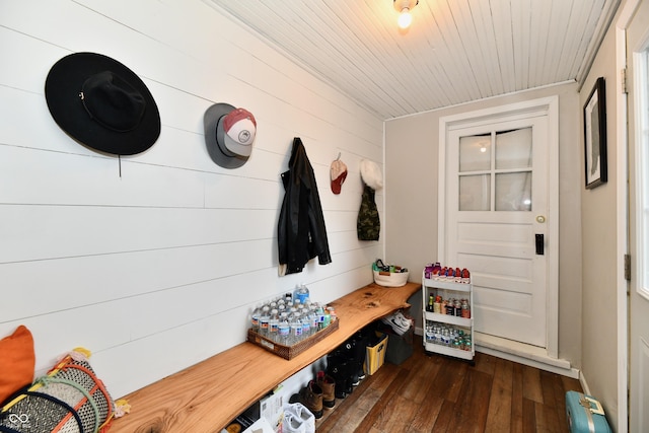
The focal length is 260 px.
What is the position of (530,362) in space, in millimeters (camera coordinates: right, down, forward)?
(1795, 1270, 2244)

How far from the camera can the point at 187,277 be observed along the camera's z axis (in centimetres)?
125

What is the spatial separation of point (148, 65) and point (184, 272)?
94cm

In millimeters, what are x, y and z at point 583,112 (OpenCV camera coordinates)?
(1979, -798, 1971)

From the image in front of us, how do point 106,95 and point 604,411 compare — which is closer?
point 106,95

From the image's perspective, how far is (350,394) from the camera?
1.89m

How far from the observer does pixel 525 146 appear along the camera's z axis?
2365 millimetres

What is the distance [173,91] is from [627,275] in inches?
89.5

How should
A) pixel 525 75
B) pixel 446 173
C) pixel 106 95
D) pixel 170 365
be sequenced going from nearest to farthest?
pixel 106 95 → pixel 170 365 → pixel 525 75 → pixel 446 173

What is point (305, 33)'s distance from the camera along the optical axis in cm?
158

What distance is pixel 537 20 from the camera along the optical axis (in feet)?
4.80

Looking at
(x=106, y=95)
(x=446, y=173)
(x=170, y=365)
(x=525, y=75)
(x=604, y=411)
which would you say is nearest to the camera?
(x=106, y=95)

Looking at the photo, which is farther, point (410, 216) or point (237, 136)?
point (410, 216)

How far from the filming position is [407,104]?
103 inches

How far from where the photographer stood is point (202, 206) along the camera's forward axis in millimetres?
1316

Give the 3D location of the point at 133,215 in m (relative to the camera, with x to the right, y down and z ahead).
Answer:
(-0.80, 0.00, 1.08)

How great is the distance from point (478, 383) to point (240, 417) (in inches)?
69.9

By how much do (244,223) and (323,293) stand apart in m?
0.94

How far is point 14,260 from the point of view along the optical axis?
84 centimetres

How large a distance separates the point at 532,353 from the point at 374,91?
8.77 feet

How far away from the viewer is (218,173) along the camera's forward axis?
139 centimetres

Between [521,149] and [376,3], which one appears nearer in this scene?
[376,3]

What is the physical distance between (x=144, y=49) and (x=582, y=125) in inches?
116
